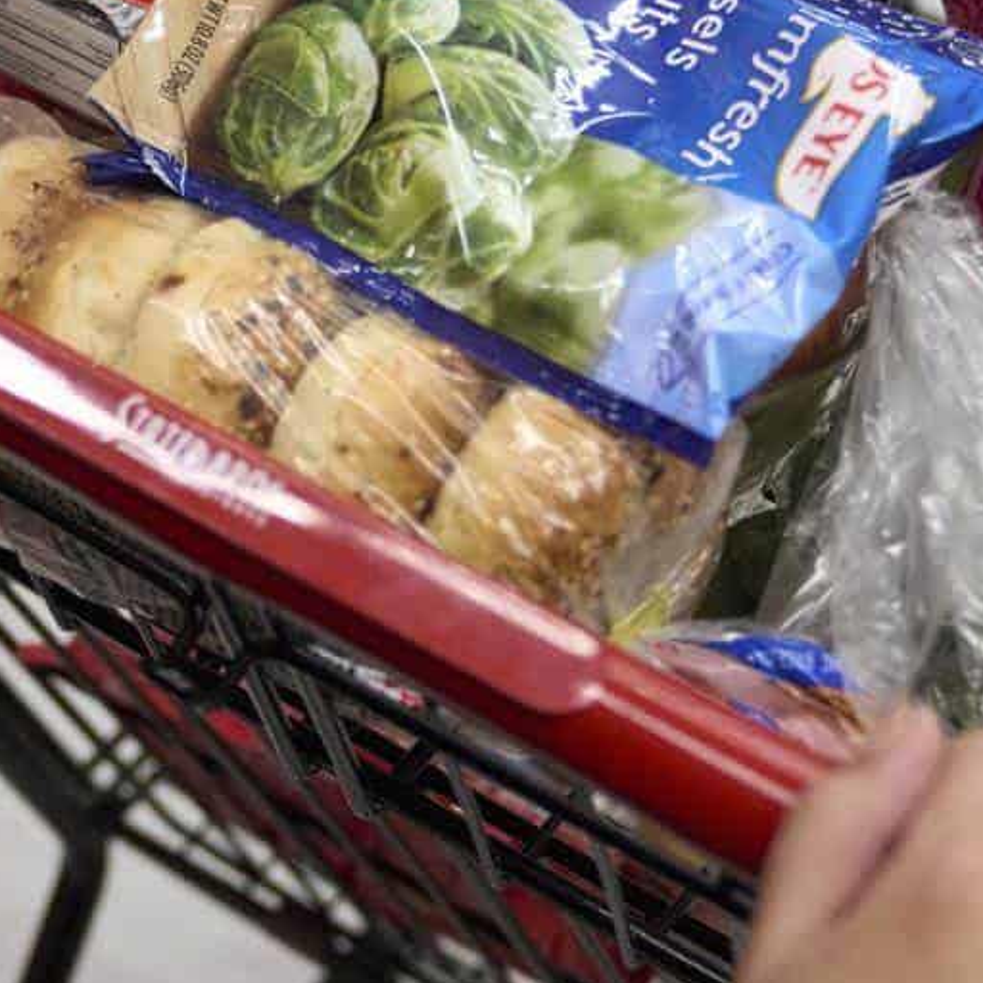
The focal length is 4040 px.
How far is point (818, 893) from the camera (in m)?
0.96
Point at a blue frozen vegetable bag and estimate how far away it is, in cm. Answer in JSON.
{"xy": [559, 137], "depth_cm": 112.4}
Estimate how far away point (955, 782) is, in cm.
97.9
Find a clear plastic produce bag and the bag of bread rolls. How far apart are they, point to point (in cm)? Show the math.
Clear plastic produce bag: pixel (955, 500), depth ≈ 113.6 cm
Bag of bread rolls: pixel (254, 371), depth ≈ 109.5 cm
Difference across the image ≈ 19.8 cm
Depth difference = 113.6 - 109.5 = 4.1 cm
Total distance = √(difference across the image² + depth difference²) = √(19.8² + 4.1²) = 20.2 cm
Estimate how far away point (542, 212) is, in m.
1.11
